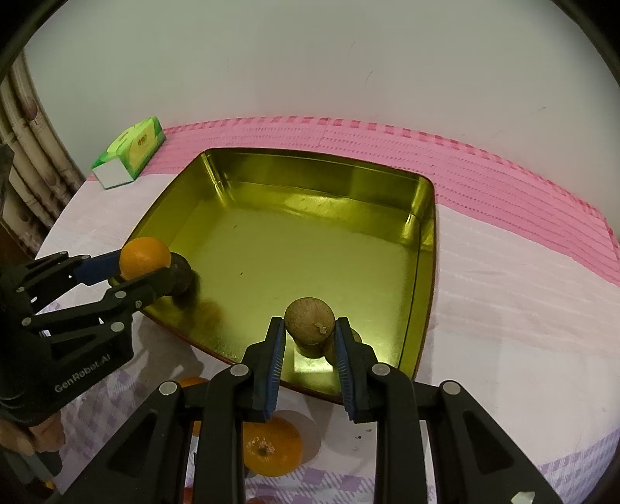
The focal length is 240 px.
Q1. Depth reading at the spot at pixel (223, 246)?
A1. about 21.6 cm

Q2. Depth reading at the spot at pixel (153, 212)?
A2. about 19.0 cm

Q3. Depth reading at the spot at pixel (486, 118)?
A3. about 22.6 cm

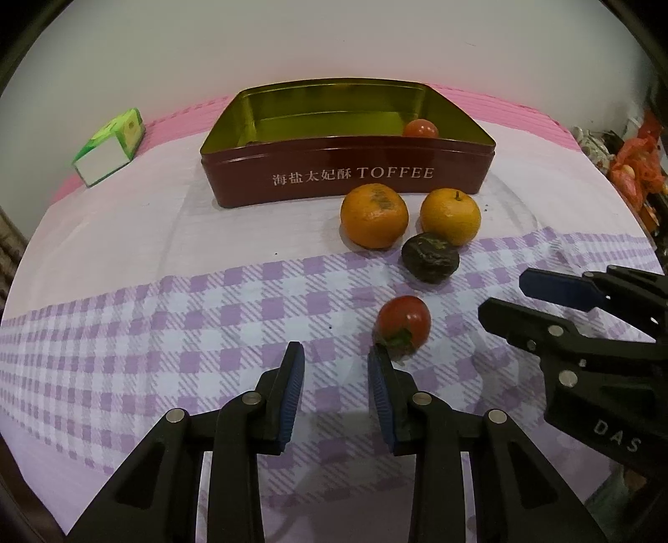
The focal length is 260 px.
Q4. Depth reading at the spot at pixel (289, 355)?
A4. about 10.6 cm

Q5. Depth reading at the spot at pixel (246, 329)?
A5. about 13.7 cm

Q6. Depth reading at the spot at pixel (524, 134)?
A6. about 30.5 cm

